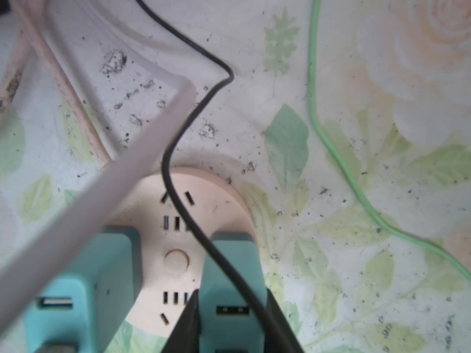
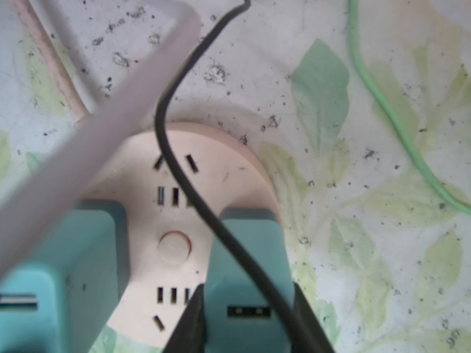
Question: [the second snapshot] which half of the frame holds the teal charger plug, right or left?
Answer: left

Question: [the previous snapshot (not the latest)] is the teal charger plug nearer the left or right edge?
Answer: left

